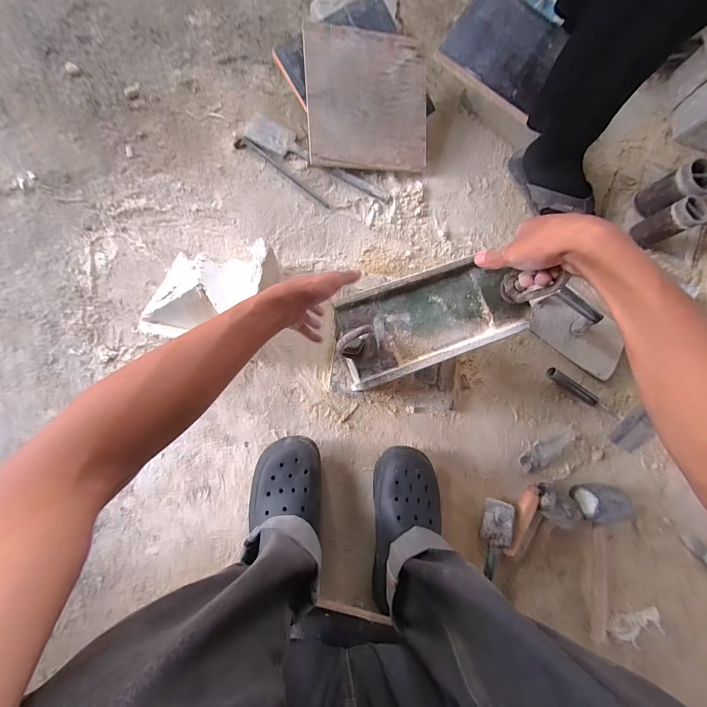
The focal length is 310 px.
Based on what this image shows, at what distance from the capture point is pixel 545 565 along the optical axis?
0.61m

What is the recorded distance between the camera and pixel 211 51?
665 mm

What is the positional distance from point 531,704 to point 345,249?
0.65 metres

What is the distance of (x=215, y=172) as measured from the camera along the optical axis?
0.64m

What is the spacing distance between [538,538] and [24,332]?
41.14 inches

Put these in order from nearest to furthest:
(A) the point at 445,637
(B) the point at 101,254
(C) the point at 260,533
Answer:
(A) the point at 445,637, (C) the point at 260,533, (B) the point at 101,254

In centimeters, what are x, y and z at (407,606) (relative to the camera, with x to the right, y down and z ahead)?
(7.4, 34.7, 42.1)

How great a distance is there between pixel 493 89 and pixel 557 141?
15.8 cm

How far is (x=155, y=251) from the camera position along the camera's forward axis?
609 mm

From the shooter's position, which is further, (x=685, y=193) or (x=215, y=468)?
(x=685, y=193)

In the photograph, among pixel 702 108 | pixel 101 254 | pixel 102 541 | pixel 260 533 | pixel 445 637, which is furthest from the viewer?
pixel 702 108

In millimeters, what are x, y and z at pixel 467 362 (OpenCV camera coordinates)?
(236, 19, 637)

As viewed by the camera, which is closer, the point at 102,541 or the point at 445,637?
the point at 445,637

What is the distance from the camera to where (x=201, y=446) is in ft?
1.83

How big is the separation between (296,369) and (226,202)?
372 millimetres

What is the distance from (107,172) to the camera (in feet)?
2.04

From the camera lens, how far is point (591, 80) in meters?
0.51

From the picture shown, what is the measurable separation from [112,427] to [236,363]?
0.12 metres

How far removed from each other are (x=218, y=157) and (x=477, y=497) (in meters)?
0.87

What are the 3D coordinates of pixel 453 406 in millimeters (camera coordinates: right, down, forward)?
(200, 106, 619)

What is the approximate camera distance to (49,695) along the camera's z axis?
0.14 meters

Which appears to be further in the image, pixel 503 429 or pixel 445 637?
pixel 503 429

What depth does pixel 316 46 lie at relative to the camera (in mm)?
602
